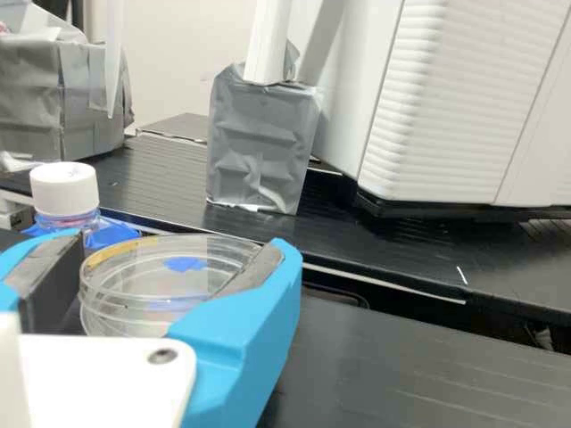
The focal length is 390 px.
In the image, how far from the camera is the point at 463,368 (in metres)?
0.189

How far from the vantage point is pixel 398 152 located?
31.3 centimetres

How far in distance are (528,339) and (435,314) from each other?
0.067 metres

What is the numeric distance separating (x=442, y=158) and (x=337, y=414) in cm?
23.9

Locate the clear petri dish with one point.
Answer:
(110, 324)

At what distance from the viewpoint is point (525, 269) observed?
1.090ft

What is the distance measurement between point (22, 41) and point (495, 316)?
0.461 meters

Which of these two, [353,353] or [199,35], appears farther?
[199,35]

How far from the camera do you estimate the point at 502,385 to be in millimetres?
182

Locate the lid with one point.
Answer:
(215, 251)

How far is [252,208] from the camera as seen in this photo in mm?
368

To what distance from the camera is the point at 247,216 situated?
355 mm

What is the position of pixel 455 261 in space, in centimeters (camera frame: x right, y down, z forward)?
(13.9, 4.0, 32.8)

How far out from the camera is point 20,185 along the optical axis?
34.4 centimetres

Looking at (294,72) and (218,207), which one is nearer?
(218,207)

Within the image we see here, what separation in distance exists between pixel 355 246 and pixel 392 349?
5.49 inches

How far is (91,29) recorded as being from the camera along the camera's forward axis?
4.300 ft

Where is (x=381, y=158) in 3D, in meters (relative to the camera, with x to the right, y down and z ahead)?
(0.077, -0.046, 0.324)

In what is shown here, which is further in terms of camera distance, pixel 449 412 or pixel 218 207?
pixel 218 207
